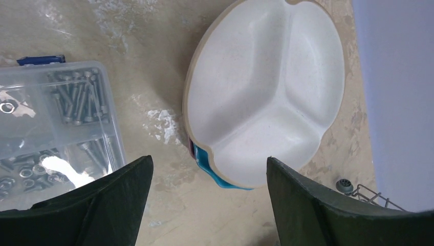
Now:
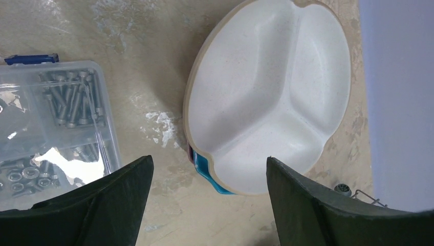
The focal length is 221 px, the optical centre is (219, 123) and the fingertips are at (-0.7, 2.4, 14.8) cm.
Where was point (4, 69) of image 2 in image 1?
[16, 70]
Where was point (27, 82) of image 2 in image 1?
[37, 81]
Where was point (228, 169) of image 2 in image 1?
[228, 163]
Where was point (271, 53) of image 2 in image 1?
[266, 49]
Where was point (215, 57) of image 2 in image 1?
[212, 55]
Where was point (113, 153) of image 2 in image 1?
[118, 149]
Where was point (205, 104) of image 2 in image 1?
[204, 100]
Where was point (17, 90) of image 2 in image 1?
[28, 89]
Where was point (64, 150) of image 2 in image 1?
[71, 147]
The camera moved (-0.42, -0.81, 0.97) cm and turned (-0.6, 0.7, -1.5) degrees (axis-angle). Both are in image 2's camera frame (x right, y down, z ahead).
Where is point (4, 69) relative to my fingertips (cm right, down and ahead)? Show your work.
Same point in image 1: (16, 70)
Lens distortion: small
With the camera's turn undone = (16, 70) rotated by (0.6, -0.7, 1.5) degrees = (12, 62)
Shift in x = 12 - 4 = 8 px, too small to triangulate
Estimated depth ≈ 14.7 cm
Right of the camera = (x - centre x) · depth / focal length = (4 - 219) · 14.7 / 221 = -14.3 cm
Down from the camera = (y - centre y) · depth / focal length = (69 - 123) · 14.7 / 221 = -3.6 cm
Offset = (right, down, depth) - fingertips = (-14.3, -3.6, 14.7) - (-0.7, 2.4, 14.8) = (-13.6, -6.0, -0.1) cm
Would the fingertips close on that exact spot? no
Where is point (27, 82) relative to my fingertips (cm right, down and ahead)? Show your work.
Same point in image 1: (37, 81)
Lens distortion: small
With the camera's turn undone = (37, 81) rotated by (0.6, -0.7, 1.5) degrees = (33, 73)
Shift in y = 73 - 82 = -9 px, too small to triangulate
Estimated depth ≈ 15.7 cm
Right of the camera ≈ -13.8 cm
Down from the camera ≈ -3.0 cm
Offset = (right, down, depth) - fingertips = (-13.8, -3.0, 15.7) - (-0.7, 2.4, 14.8) = (-13.1, -5.4, 0.9) cm
Would the fingertips close on that exact spot? no
